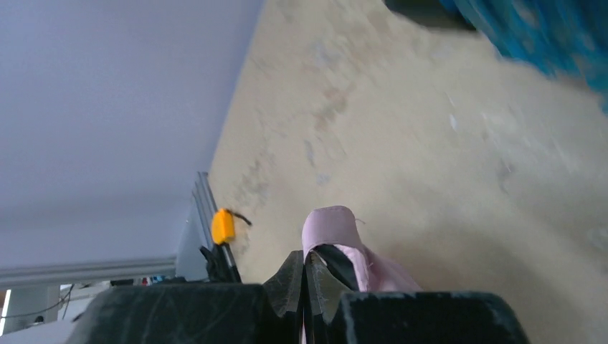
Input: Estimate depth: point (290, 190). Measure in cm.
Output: 40.1 cm
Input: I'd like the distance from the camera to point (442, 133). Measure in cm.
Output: 23.4 cm
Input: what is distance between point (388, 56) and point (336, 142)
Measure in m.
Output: 0.099 m
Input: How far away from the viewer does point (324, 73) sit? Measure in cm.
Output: 36.2 cm
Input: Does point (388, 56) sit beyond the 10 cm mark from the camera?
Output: yes
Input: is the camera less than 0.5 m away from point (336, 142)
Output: yes
